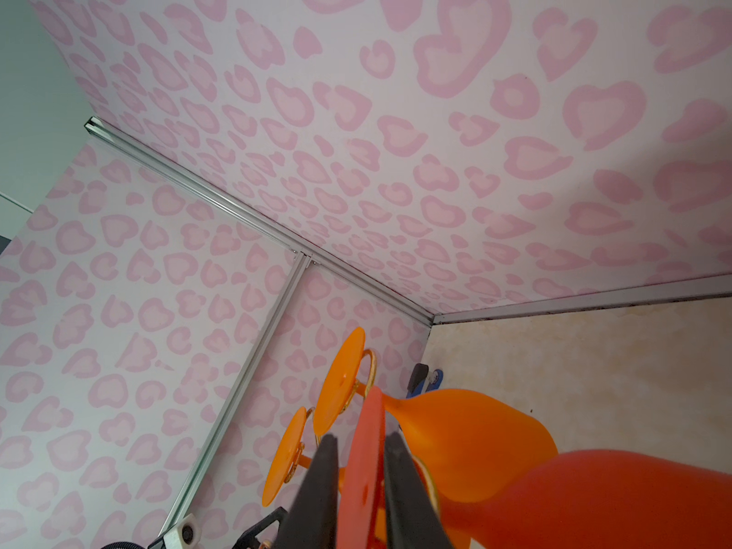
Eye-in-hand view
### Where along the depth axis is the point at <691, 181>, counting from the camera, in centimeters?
28.7

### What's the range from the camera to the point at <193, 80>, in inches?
18.3

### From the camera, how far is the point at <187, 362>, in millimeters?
694

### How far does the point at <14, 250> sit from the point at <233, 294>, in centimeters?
43.8

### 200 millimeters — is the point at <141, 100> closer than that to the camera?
no

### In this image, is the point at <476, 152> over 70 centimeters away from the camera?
no

